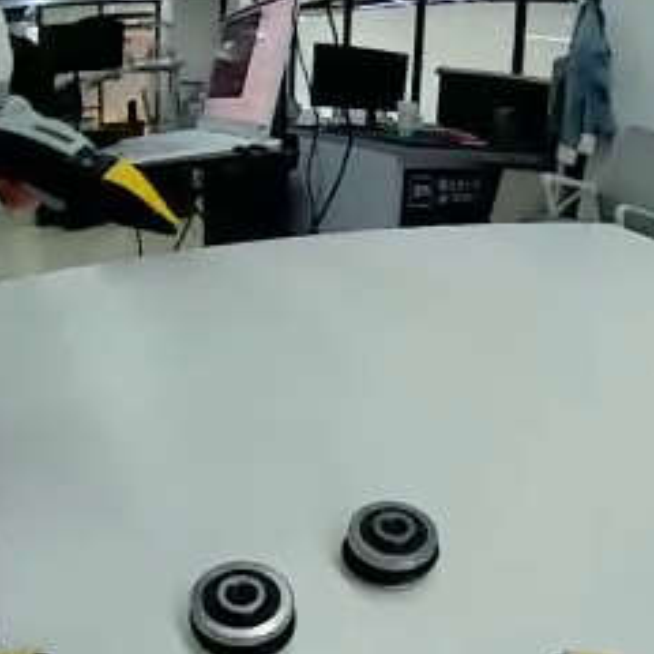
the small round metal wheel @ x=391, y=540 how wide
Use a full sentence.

The true width of the small round metal wheel @ x=391, y=540 is 4.2 cm.

